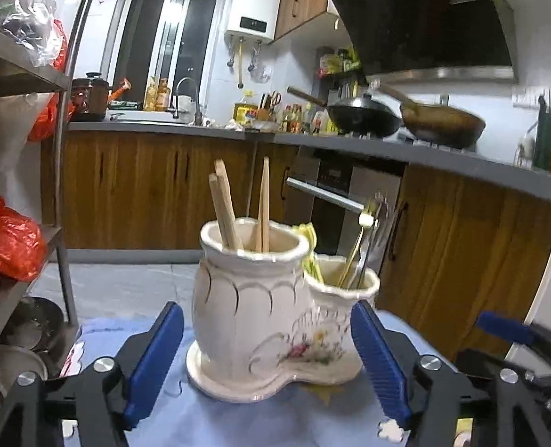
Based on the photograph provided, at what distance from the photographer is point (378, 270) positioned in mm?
738

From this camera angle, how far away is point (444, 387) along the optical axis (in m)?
0.06

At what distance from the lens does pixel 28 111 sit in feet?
1.83

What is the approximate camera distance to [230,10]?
5.425 ft

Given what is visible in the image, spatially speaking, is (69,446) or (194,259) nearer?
(69,446)

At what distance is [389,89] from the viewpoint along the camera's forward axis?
0.70 m

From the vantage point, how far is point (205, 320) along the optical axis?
202 mm

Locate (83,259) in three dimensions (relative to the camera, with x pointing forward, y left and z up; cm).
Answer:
(136.9, 108.0, -19.7)

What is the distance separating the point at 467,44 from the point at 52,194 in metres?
1.53

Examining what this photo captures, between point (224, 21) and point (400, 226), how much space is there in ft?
6.54

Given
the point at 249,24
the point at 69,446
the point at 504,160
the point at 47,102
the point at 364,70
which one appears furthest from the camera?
the point at 249,24

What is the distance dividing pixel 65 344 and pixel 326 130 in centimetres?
172.0

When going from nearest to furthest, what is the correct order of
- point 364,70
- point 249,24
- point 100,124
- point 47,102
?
point 47,102 < point 100,124 < point 364,70 < point 249,24

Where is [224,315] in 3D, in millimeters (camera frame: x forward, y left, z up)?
(194, 35, -64)

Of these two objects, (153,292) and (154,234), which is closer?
(153,292)

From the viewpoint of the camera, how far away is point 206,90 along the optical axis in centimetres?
191.3

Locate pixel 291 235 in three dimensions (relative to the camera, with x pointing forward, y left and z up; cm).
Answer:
(24.4, -1.3, -1.0)

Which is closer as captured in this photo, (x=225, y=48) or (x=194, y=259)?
(x=194, y=259)

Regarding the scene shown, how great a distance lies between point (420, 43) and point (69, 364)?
1.49 m

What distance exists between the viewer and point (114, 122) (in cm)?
123.8

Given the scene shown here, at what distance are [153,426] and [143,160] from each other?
142.1 cm

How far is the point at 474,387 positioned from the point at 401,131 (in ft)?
4.82

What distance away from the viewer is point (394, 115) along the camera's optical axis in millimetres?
1113
